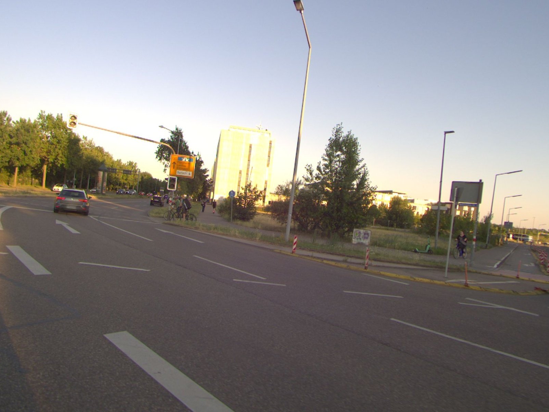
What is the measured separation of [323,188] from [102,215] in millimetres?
15059

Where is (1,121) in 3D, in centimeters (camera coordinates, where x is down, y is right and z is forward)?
(-1070, -3596, 4383)

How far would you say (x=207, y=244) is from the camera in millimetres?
12925

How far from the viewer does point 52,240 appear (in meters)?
9.31

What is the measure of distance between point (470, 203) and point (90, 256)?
1834cm

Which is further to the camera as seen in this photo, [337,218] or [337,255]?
[337,218]

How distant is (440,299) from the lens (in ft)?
27.3

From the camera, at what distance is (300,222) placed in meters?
26.5

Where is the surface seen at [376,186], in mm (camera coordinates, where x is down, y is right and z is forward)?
(-1290, 6956, 23314)

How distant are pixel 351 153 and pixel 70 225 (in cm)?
1713

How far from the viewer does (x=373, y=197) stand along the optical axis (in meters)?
24.0

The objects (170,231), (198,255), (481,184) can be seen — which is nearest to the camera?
(198,255)

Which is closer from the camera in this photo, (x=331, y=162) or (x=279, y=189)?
(x=331, y=162)

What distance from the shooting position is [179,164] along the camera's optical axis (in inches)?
958

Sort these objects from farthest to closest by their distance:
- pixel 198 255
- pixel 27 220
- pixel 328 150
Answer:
pixel 328 150 > pixel 27 220 > pixel 198 255

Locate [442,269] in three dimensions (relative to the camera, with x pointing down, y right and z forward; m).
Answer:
(2.70, 7.42, 15.16)

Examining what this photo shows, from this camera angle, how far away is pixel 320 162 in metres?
25.8

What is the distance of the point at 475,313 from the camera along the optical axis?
7.15 meters

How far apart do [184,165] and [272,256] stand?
1456 centimetres

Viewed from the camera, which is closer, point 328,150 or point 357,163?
point 357,163

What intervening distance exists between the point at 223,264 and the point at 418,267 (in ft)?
31.2

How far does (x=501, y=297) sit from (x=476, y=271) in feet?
22.3

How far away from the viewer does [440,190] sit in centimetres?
2403
